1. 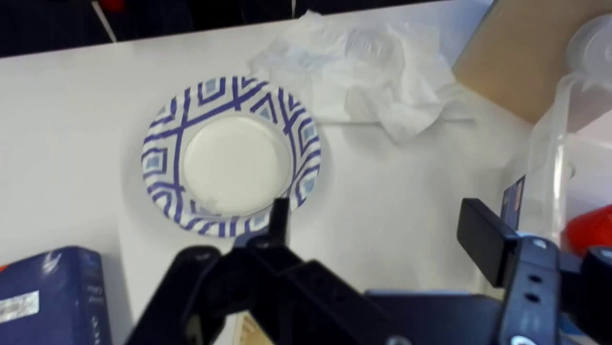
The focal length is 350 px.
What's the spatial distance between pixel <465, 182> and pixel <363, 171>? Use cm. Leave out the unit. 10.4
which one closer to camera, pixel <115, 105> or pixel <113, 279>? pixel <113, 279>
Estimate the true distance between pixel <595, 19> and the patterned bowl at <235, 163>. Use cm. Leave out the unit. 30.9
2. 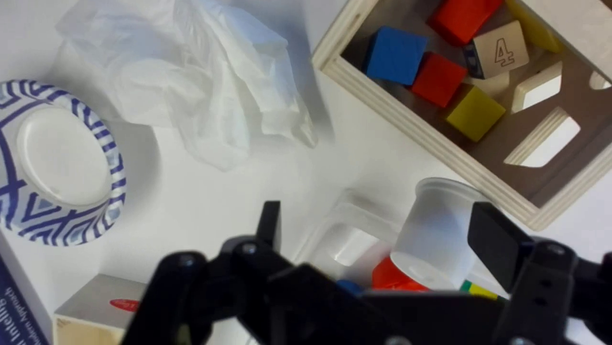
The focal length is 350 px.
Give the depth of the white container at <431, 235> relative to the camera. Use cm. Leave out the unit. 18.9
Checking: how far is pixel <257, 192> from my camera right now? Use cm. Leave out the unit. 33.6
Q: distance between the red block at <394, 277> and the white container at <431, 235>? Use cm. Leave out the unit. 13.3
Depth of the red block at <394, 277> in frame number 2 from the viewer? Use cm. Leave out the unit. 30.8
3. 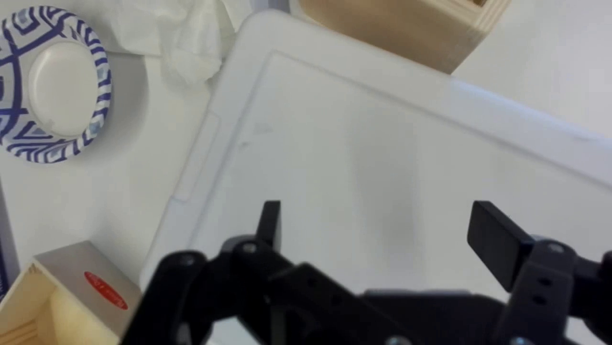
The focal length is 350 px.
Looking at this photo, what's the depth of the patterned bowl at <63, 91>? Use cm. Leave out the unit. 37.0
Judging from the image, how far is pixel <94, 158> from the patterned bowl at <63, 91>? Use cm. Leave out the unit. 7.7
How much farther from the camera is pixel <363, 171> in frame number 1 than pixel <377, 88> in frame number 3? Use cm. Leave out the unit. 14.4
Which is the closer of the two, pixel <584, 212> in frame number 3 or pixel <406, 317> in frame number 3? pixel <406, 317> in frame number 3
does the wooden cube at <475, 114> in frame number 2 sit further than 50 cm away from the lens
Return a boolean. False
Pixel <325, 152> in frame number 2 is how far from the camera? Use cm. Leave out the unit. 31.8
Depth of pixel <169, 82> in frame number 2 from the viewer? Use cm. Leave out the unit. 28.2
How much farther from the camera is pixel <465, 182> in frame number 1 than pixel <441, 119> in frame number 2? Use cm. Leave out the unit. 6.2
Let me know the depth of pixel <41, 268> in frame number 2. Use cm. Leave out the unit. 38.6
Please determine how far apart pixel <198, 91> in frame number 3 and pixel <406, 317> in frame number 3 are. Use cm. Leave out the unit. 31.8
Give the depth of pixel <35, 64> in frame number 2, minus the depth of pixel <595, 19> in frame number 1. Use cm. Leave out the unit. 5.2
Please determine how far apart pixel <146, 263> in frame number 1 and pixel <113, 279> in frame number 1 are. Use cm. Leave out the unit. 2.8
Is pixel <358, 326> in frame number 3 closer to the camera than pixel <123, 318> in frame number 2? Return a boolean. True
